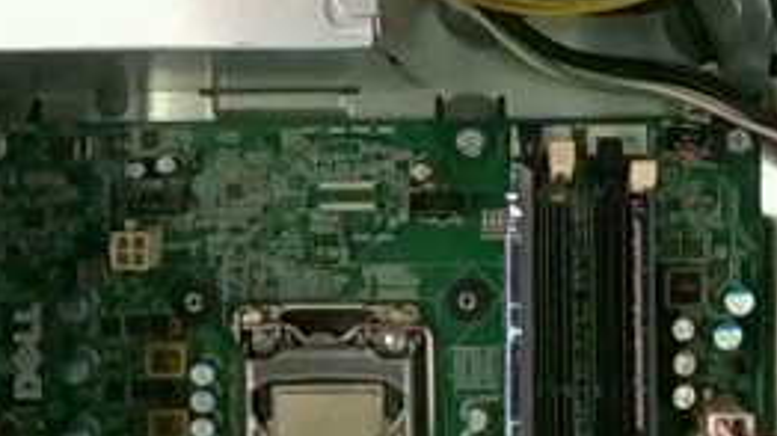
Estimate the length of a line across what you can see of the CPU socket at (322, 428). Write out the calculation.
Actual span ≈ 4.4 cm
Opposite edges: (247, 428), (413, 428)
Apparent span = 413 - 247 = 166 px
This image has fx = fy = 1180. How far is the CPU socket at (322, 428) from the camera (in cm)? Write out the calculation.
Depth = focal length * actual span / apparent span = 1180 * 4.4 / 166 = 31.3 cm
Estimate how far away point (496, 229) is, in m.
0.320
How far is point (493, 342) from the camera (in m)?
0.320
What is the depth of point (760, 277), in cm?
31.9
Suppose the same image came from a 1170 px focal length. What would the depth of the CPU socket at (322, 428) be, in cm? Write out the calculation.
Depth = focal length * actual span / apparent span = 1170 * 4.4 / 166 = 31.0 cm
